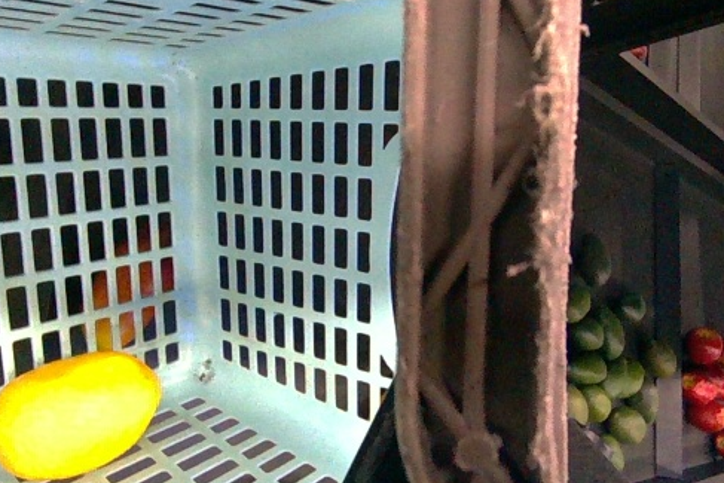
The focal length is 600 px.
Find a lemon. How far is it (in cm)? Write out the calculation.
Position in the image: (72, 412)
Endpoints: (50, 363), (97, 469)
Apparent size = √((97 - 50)² + (469 - 363)²) = 116 px
Actual size ≈ 6.0 cm
Depth = focal length · actual size / apparent size = 600 · 6.0 / 116 = 31.0 cm
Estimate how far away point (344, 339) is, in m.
0.317
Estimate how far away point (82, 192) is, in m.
0.324
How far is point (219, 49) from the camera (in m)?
0.331
